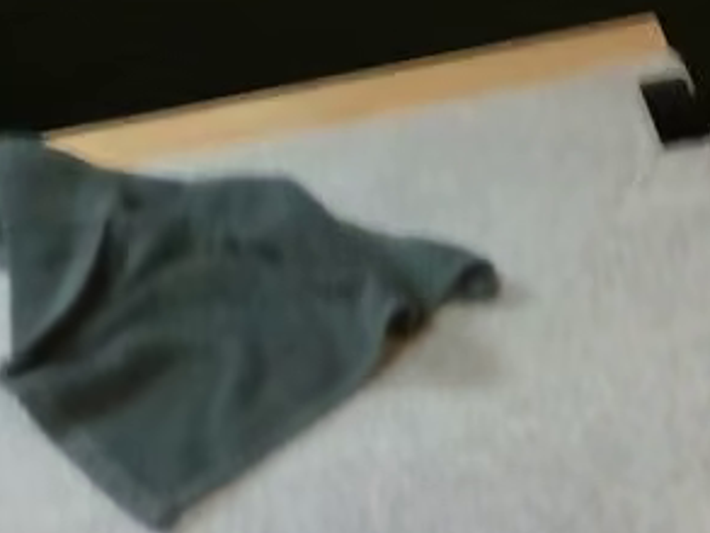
Taking depth into account, the crumpled towel at pixel 180,321 and the spot at pixel 3,71 are 75.3 centimetres apart.
The Euclidean distance from the spot at pixel 413,400 to the spot at pixel 425,476 measures 4.8 centimetres.
Along the camera's viewing axis, the crumpled towel at pixel 180,321 is 71.0 centimetres out.
Given the spot at pixel 577,95 and the spot at pixel 413,400, the farther one from the lens is the spot at pixel 577,95.
The depth of the spot at pixel 3,71 is 139.5 centimetres.
